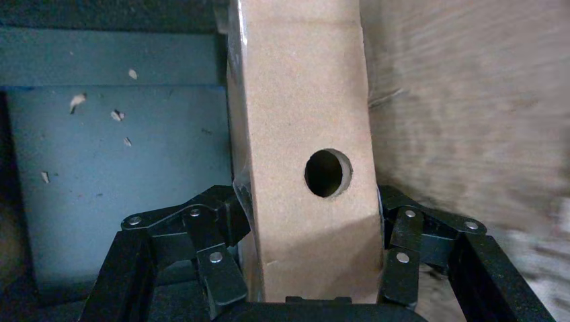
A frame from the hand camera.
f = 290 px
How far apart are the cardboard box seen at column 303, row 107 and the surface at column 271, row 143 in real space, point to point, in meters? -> 0.019
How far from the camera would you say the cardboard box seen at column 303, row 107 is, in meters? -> 0.114
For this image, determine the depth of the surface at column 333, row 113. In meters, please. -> 0.118
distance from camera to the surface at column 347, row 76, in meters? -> 0.120
